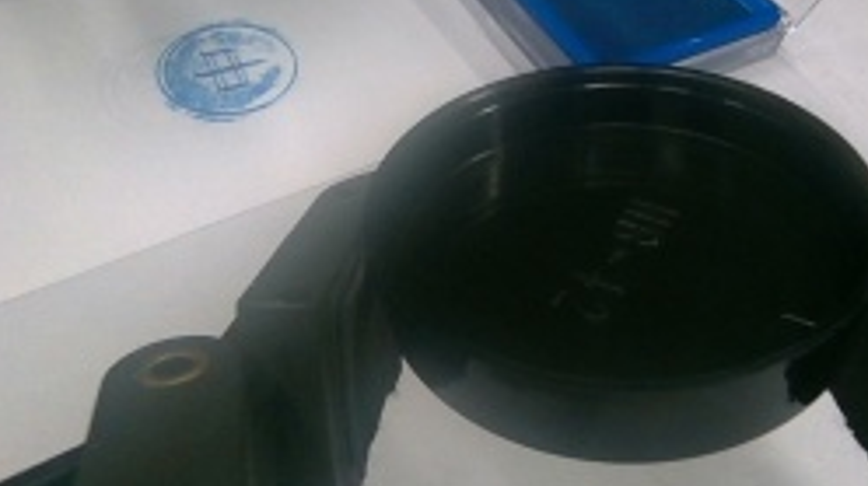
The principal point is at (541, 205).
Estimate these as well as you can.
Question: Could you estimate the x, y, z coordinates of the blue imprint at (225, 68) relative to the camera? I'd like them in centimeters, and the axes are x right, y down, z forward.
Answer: -9.3, -4.1, 22.3

